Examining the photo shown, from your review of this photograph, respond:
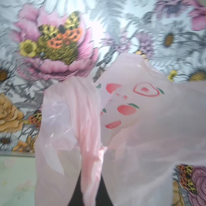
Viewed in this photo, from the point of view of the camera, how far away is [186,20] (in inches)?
20.86

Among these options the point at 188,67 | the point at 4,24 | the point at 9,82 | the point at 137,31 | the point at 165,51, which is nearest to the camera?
the point at 4,24

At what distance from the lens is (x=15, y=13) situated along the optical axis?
326mm

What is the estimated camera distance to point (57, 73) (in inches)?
18.36

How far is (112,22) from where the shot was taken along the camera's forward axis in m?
0.432

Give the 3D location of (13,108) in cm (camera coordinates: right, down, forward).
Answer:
(-41.1, 2.5, 48.9)

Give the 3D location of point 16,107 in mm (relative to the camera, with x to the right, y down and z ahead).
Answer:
(-396, 18, 489)

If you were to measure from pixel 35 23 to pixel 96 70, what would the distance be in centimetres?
27.3

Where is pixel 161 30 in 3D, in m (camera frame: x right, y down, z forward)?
(0.249, -0.293, 0.517)

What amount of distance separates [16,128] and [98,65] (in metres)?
0.504

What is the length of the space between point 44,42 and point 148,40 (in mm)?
431

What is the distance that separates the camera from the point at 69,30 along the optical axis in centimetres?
40.1

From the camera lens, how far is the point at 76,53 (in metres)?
0.450

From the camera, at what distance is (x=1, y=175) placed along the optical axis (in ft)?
1.654

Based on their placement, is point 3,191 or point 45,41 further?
point 3,191

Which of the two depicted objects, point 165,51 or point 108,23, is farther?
point 165,51

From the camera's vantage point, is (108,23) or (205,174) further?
(205,174)

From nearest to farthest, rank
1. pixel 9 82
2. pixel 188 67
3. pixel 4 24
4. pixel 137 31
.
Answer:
pixel 4 24 → pixel 9 82 → pixel 137 31 → pixel 188 67

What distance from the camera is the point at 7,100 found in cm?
46.2

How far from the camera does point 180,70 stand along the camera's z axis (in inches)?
26.26

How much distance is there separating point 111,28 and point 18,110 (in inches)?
20.64

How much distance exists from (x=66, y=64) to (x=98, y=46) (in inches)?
5.79

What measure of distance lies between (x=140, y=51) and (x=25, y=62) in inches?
19.10
